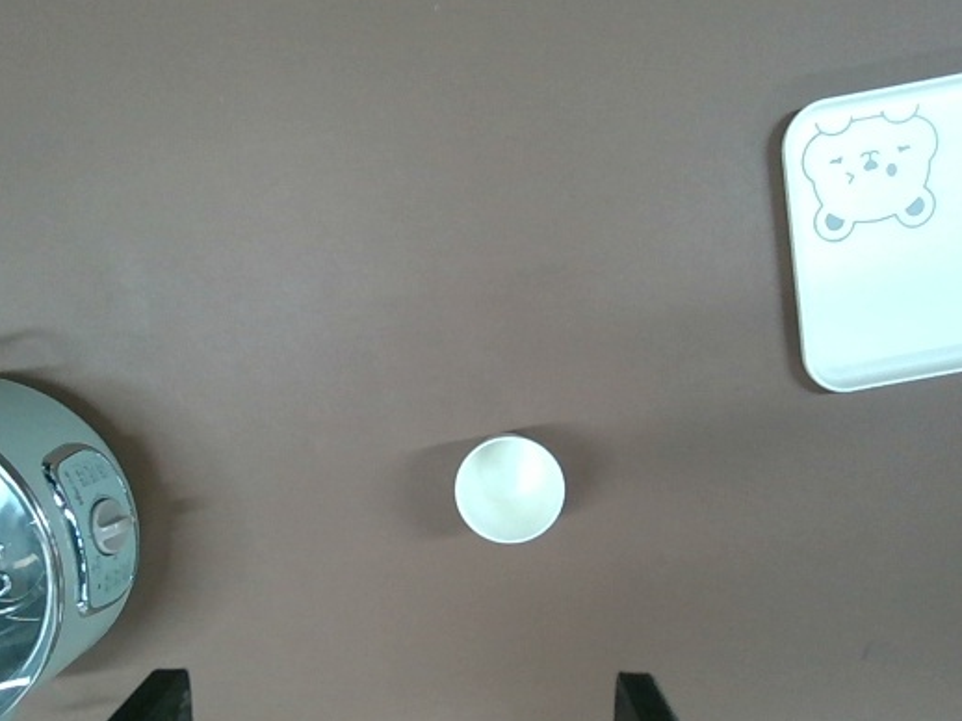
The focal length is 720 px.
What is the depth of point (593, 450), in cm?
58.7
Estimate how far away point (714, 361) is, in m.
0.574
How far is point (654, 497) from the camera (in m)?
0.593
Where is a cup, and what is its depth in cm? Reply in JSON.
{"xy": [511, 489], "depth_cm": 52.1}
